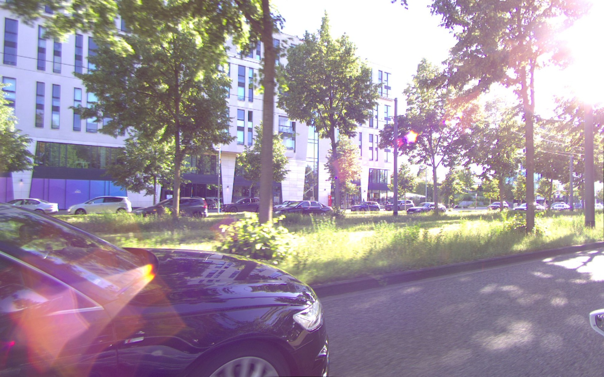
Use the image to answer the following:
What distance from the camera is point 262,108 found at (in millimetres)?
5611

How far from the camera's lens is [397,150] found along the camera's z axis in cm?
2530

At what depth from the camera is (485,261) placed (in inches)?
267

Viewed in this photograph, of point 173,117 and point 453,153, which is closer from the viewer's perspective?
point 173,117

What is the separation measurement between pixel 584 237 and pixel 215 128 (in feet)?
52.9

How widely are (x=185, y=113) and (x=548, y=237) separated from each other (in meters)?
16.8

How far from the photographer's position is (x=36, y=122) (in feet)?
105

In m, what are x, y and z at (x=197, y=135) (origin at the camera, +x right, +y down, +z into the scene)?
(-5.70, -2.83, 16.53)

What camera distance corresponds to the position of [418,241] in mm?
7209

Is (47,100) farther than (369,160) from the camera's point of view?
No

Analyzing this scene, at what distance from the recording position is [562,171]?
41.4 meters

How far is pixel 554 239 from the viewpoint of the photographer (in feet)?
30.0

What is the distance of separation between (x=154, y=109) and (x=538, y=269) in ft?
54.6

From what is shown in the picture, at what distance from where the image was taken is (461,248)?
716 centimetres

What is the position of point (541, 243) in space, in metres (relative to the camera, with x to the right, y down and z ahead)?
(6.63, 1.42, 8.66)

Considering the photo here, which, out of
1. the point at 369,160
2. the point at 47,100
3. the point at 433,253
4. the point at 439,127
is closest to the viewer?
the point at 433,253

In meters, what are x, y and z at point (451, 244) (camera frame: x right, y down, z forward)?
(3.60, 1.26, 7.54)

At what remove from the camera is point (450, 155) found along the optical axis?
27.1 m

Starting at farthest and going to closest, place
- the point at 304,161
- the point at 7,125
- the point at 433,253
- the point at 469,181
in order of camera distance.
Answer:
1. the point at 469,181
2. the point at 304,161
3. the point at 7,125
4. the point at 433,253

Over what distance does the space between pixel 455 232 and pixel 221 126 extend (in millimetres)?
12718

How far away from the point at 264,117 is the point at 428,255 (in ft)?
14.1

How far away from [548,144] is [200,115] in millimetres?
36706
